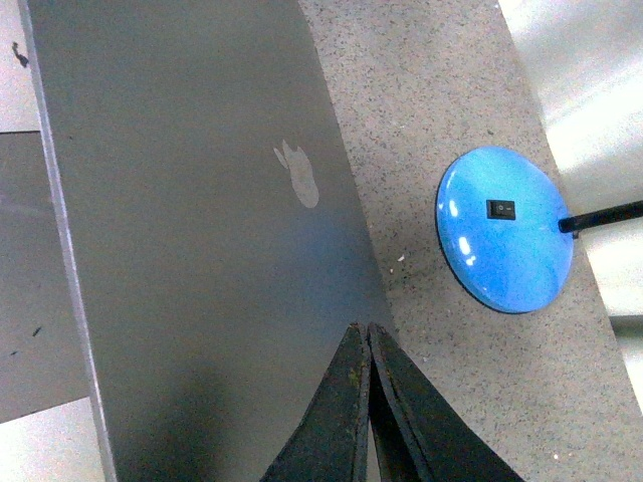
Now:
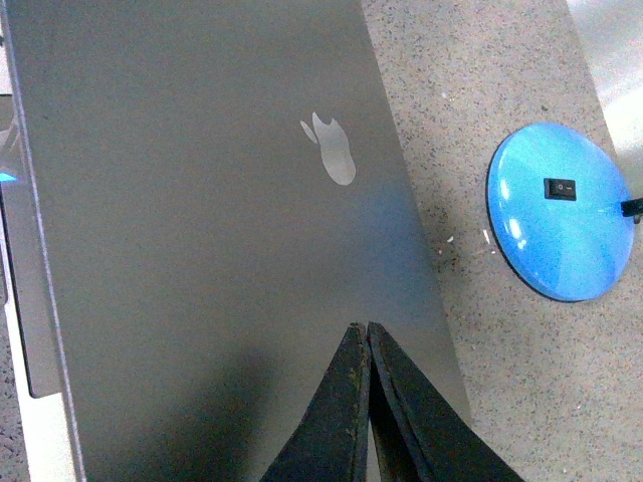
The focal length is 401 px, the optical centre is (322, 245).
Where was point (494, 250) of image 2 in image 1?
[444, 267]
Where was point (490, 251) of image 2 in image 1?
[440, 268]
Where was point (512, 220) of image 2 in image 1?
[461, 238]
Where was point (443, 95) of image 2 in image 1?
[393, 123]
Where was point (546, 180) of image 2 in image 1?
[488, 201]
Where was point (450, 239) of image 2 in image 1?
[401, 258]
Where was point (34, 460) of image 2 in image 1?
out of view
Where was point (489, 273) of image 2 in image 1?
[439, 289]
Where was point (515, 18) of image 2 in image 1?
[462, 49]
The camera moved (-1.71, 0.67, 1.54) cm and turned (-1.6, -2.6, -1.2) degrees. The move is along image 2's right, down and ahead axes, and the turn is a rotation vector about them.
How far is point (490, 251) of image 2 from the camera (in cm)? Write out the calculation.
In image 1: (440, 268)
Lens distortion: small
Corrected for the turn = (440, 268) rotated by (1.6, 2.6, 1.2) degrees = (459, 260)
Disparity in x = 459 - 490 = -31 px
Pixels from centre = 459 - 322 = 137 px
Depth = (focal length · move right - pixels from centre · move ahead) / disparity = (401 · (-1.71) - 137 · 1.54) / (-31) = (-685.71 - 210.98) / (-31) = -896.69 / (-31) = 28.9 cm
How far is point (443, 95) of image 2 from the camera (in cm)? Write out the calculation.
In image 1: (393, 123)
Lens distortion: small
Corrected for the turn = (393, 123) rotated by (1.6, 2.6, 1.2) degrees = (415, 111)
Disparity in x = 415 - 443 = -28 px
Pixels from centre = 415 - 322 = 93 px
Depth = (focal length · move right - pixels from centre · move ahead) / disparity = (401 · (-1.71) - 93 · 1.54) / (-28) = (-685.71 - 143.22) / (-28) = -828.93 / (-28) = 29.6 cm
